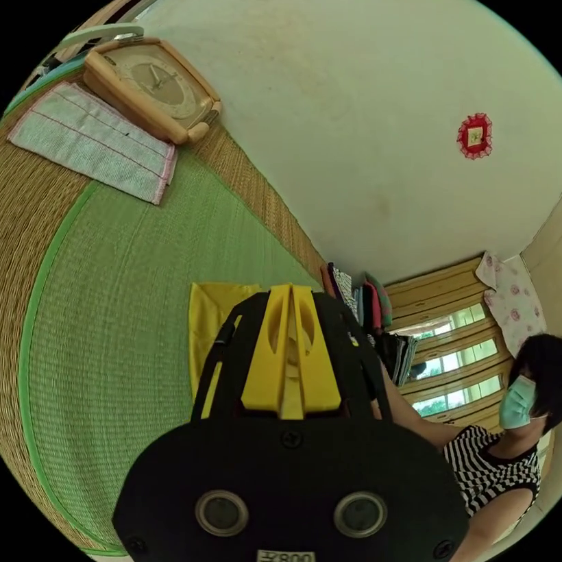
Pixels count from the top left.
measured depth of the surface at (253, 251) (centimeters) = 62.2
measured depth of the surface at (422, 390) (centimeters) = 148.8
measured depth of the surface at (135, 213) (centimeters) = 28.0
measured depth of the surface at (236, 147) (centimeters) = 70.1
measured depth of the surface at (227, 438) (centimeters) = 4.4
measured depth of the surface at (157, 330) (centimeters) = 27.1
